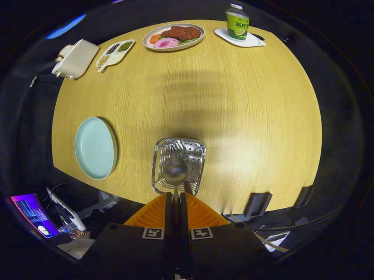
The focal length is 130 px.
- Need depth of the wooden table near 237,97 from the camera. (in centimetres) No need to be exact. Format: JSON
- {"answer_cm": 26}
- Tell me the distance from the viewpoint to point 204,136. (in centimetres) No need to be exact. Format: JSON
- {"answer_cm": 27}
- Find the distance between the pale green plate near 95,147 and the camera. (in centimetres) No need to be exact. Format: JSON
- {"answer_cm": 32}
- Depth to point 238,96, please. (in centimetres) No need to be exact. Format: JSON
- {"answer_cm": 26}
- How much extra distance from the camera does point 109,63 have compared with point 228,160? (in centimetres) No need to be exact. Format: JSON
- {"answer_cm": 5}
- Quick one: depth of point 132,189? (in centimetres) No need to be exact. Format: JSON
- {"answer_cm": 30}
- Please estimate how far the pale green plate near 95,147 lies from the wooden table near 237,97. (in centimetres) No need to be exact. Format: JSON
- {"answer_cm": 42}
